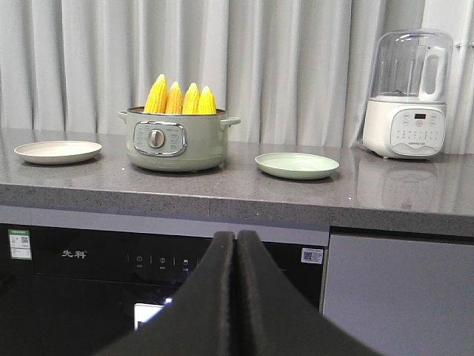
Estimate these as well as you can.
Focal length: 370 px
Going straight from the small plate at 290,162 to the white blender at 405,114 covers 364 millimeters.
Width-wise, the white blender comes in at 219 millimeters.
Lengthwise, the white blender comes in at around 359 millimeters.
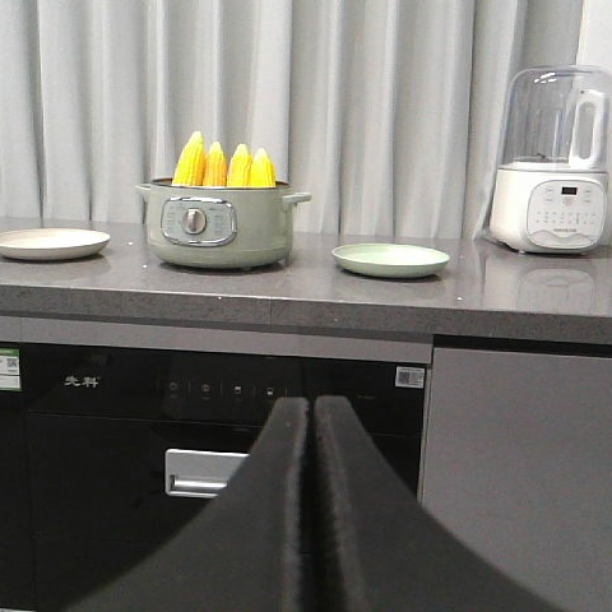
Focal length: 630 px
Going straight from the corn at 190,166 to the small plate at 403,254 covers 403 millimeters.
